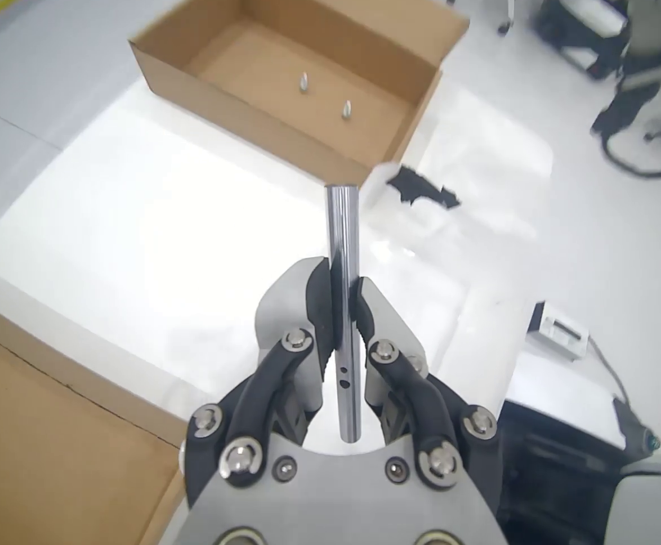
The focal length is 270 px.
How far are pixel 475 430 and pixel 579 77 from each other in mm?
3033

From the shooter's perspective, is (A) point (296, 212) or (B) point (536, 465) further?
(B) point (536, 465)

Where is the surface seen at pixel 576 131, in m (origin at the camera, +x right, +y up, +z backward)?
(1.596, 0.916, -1.684)

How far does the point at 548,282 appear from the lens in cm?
127.0

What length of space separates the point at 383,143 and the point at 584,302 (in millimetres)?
1485

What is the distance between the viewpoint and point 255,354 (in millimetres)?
275

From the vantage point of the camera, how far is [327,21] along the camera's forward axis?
1.199 feet

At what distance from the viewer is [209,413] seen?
0.234 ft

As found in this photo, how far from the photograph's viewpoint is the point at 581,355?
104.0 cm

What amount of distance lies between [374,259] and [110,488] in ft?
1.17

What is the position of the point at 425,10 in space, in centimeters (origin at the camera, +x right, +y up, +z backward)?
(14.8, 40.8, -40.5)

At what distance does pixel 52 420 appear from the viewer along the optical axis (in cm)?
22.1

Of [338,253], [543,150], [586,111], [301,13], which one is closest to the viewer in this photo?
[338,253]

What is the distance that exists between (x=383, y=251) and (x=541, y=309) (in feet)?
3.66

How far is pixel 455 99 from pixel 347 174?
0.29m

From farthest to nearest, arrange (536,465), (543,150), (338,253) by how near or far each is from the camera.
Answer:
(536,465)
(543,150)
(338,253)

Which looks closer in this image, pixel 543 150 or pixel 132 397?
pixel 132 397

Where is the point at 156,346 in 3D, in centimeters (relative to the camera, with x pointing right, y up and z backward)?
(-17.5, -7.4, -25.8)

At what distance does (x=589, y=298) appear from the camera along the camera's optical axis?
1.27 meters

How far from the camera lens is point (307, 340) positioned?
0.09m

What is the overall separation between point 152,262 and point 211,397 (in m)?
0.16

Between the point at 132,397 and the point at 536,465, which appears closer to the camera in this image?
the point at 132,397

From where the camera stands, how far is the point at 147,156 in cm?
31.2
